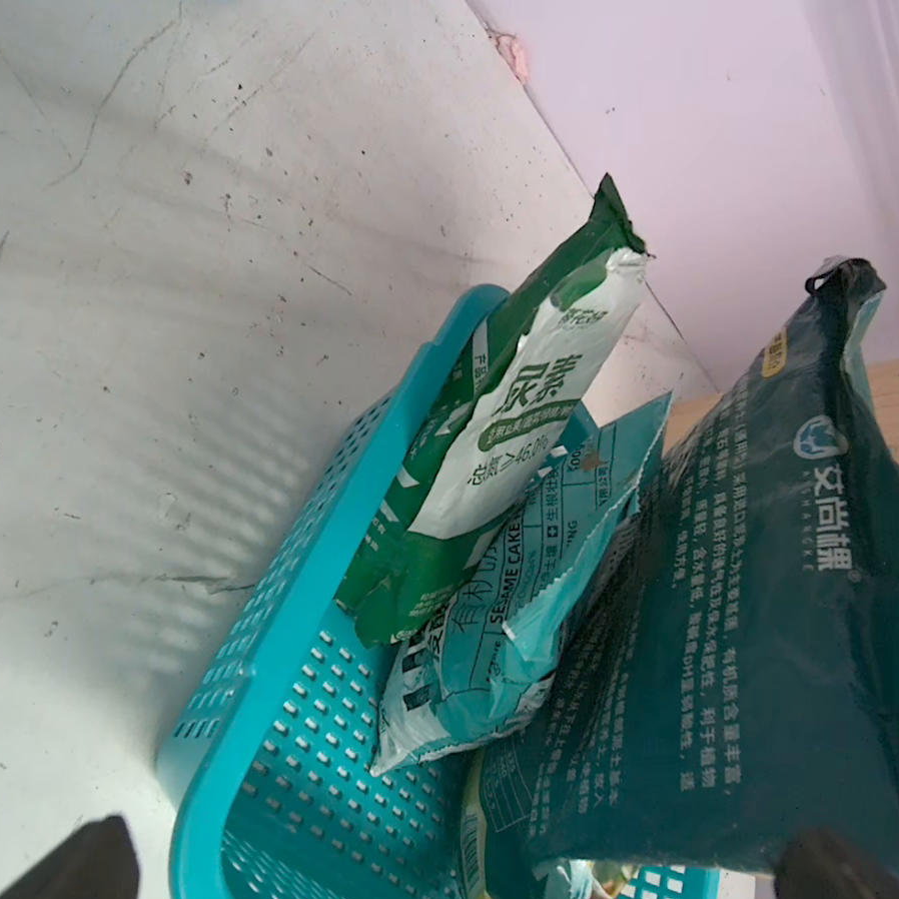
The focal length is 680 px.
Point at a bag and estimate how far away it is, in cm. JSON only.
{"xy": [540, 344], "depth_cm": 22.2}
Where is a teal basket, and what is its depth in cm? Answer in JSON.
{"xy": [313, 853], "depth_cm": 31.7}
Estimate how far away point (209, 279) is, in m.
0.315
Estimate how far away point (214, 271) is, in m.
0.318
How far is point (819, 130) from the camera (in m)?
0.518
